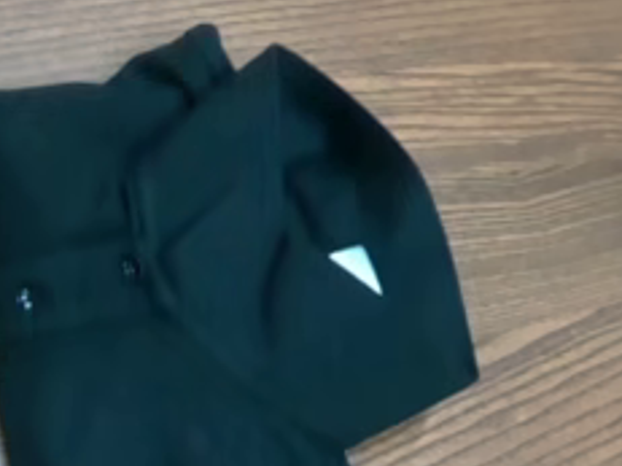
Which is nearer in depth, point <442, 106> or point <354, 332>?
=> point <354, 332>
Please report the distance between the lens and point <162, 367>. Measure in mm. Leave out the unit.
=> 344
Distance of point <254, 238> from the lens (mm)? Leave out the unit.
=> 361
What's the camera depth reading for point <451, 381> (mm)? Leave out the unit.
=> 384
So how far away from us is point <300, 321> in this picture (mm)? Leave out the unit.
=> 354
